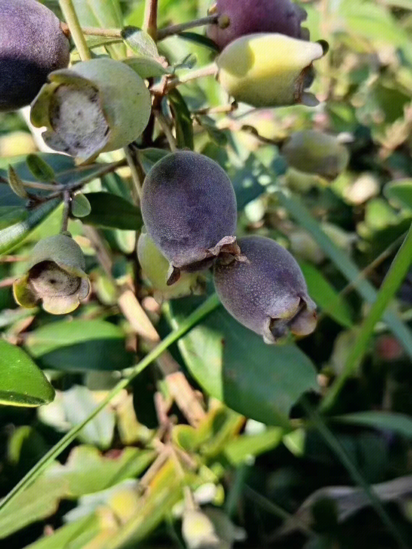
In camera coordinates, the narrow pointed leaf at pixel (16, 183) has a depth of 10.3 cm.
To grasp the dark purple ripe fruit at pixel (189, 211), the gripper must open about 1.1 cm.
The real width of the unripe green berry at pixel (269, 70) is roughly 0.9 cm.
